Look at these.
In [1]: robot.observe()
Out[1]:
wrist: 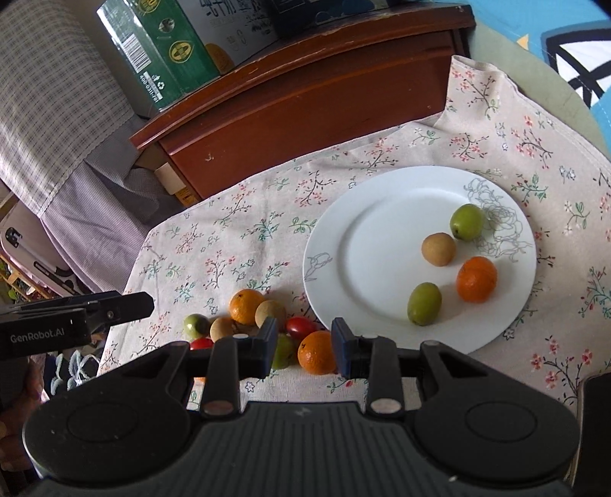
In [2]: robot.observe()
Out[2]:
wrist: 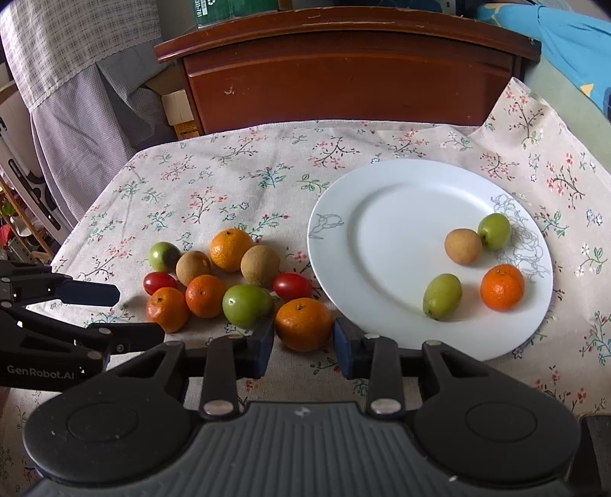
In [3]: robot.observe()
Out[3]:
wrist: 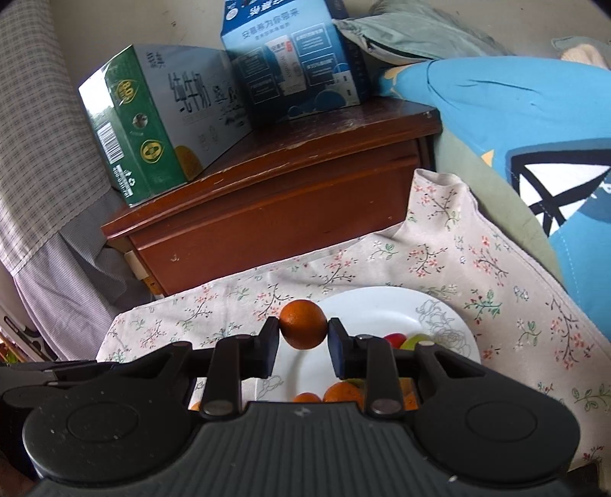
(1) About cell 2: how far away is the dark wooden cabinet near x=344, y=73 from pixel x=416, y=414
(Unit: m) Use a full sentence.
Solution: The Euclidean distance from pixel x=416, y=414 to the dark wooden cabinet near x=344, y=73 measures 0.351 m.
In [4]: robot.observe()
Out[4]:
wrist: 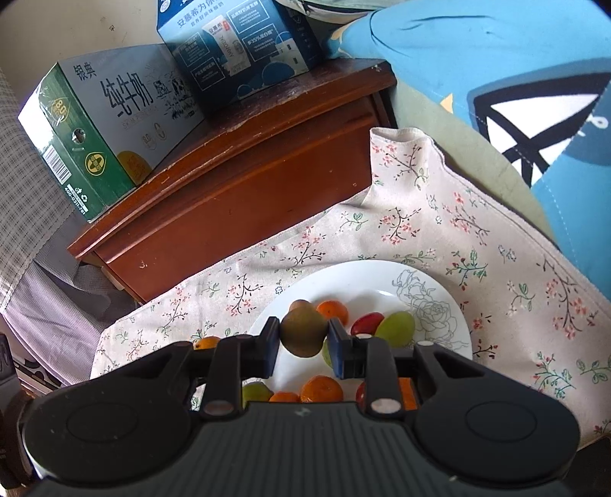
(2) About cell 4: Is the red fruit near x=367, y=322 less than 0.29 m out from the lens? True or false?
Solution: true
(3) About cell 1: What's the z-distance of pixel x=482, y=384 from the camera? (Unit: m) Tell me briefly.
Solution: The distance from the camera to pixel x=482, y=384 is 0.057 m.
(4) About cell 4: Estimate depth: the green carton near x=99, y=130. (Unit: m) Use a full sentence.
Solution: The estimated depth of the green carton near x=99, y=130 from the camera is 0.239 m.
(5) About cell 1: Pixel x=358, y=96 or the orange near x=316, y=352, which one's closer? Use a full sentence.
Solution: Comparing the orange near x=316, y=352 and pixel x=358, y=96, the smaller distance from the camera belongs to the orange near x=316, y=352.
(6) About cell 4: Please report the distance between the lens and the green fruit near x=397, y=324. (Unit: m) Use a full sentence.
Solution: Seen from the camera, the green fruit near x=397, y=324 lies at a depth of 0.204 m.
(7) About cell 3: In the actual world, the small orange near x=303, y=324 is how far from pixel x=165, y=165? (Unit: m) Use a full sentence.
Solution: As the crow flies, the small orange near x=303, y=324 to pixel x=165, y=165 is 0.285 m.
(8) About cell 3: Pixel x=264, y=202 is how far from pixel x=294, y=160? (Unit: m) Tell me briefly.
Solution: Going straight from pixel x=294, y=160 to pixel x=264, y=202 covers 0.073 m.
